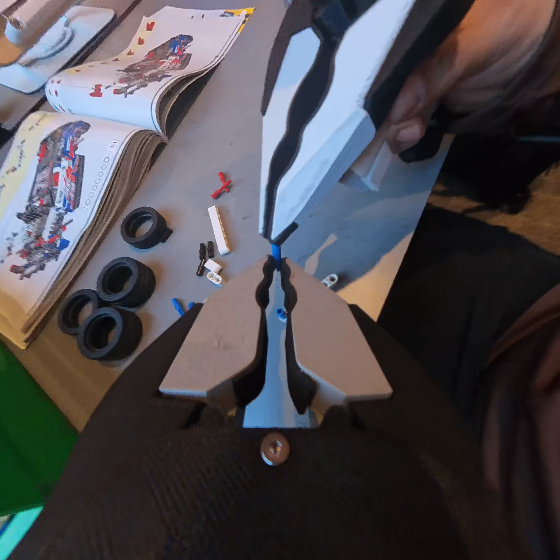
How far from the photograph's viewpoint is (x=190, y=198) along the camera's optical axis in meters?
0.255

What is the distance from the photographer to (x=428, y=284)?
0.867 ft

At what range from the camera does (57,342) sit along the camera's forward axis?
224 mm

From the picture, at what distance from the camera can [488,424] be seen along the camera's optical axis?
0.185 m

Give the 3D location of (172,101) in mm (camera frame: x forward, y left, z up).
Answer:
(284, 128, 212)

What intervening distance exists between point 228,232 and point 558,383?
0.876ft

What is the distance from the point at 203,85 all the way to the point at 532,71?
13.16 inches

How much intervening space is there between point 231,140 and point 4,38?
1.178ft

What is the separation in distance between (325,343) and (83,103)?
42.2 cm

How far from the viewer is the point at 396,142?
14.7 centimetres

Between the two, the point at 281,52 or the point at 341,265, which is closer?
the point at 281,52

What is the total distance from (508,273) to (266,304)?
281mm

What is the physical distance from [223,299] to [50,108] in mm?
519

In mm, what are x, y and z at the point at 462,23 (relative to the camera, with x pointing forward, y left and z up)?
(103, -77, 109)

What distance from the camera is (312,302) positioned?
0.317 ft

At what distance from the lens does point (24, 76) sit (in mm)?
423

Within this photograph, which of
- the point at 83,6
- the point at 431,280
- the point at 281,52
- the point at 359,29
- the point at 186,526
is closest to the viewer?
the point at 186,526

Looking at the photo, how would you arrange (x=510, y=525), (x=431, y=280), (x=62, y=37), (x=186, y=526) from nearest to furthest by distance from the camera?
1. (x=186, y=526)
2. (x=510, y=525)
3. (x=431, y=280)
4. (x=62, y=37)

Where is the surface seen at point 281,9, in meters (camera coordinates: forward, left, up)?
(0.343, -0.002, 0.385)

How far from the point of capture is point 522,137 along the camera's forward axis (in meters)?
0.212

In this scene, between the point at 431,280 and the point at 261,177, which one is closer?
the point at 261,177

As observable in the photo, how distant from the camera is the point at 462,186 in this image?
2.937ft

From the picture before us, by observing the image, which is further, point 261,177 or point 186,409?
point 261,177
